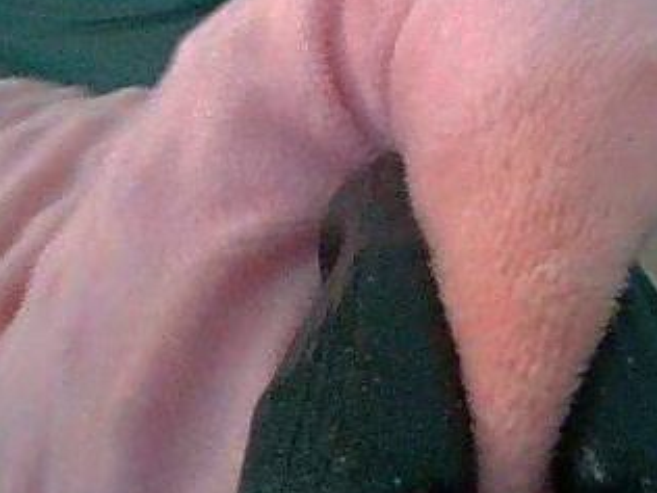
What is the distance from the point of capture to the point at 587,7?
0.07m

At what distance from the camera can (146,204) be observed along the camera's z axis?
0.11 meters

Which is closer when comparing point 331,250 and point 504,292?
point 504,292

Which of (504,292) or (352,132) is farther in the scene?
(352,132)

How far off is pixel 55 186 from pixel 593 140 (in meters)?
0.12

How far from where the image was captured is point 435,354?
0.06 m

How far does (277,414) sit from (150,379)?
0.04 metres

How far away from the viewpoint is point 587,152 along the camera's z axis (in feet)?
0.21

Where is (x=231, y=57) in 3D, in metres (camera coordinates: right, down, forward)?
(-0.013, -0.025, 0.112)

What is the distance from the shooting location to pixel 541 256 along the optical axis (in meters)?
0.06

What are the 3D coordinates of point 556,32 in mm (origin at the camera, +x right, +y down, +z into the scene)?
(19, -18, 68)

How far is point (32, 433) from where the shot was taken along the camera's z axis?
10.9cm

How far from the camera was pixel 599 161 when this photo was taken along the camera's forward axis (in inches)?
2.53

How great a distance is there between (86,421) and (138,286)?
1.7 centimetres

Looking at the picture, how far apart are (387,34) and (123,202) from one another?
0.04 metres

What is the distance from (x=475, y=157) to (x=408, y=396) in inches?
0.76

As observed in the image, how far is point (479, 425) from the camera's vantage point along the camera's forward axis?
2.50 inches

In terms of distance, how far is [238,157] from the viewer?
108 mm

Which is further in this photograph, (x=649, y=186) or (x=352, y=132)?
(x=352, y=132)

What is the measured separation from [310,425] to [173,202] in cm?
5.5

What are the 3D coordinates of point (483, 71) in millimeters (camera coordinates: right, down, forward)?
(13, -15, 70)
